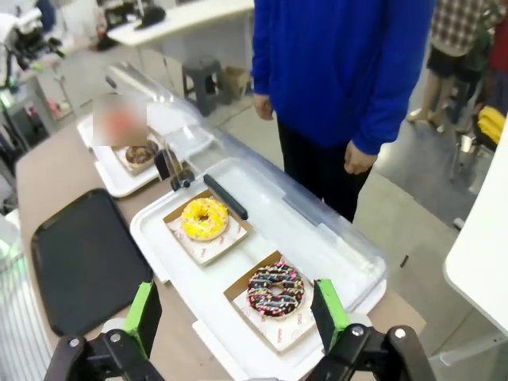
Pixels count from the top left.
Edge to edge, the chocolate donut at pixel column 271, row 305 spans 0.094m.
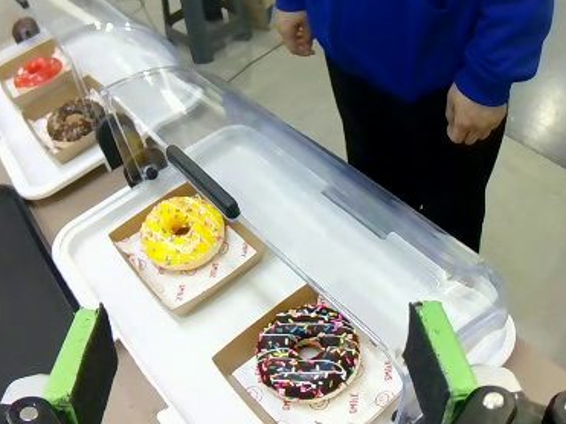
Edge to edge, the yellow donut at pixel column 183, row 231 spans 0.095m.
